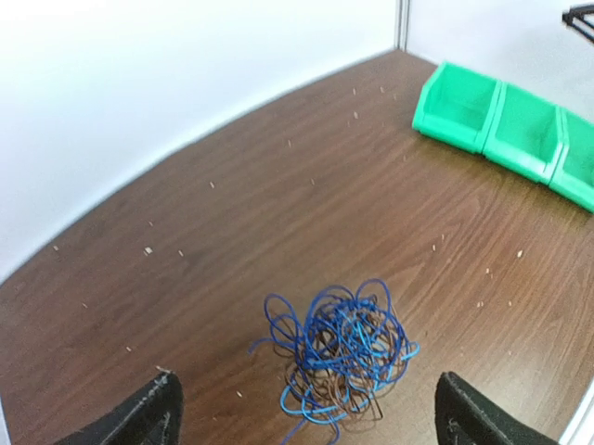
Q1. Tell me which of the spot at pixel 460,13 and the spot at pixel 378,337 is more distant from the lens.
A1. The spot at pixel 460,13 is further away.

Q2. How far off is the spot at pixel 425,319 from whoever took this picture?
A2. Around 32 centimetres.

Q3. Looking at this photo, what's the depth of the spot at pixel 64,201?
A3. I'd estimate 45 centimetres.

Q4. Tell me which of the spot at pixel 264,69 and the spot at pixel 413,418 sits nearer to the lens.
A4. The spot at pixel 413,418 is closer.

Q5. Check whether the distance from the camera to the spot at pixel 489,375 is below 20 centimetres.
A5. nope

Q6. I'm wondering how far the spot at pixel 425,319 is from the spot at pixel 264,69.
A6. 53 centimetres or so.

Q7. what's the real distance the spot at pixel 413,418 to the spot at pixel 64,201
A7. I'd say 62 centimetres.

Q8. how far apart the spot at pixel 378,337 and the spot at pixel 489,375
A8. Roughly 13 centimetres.

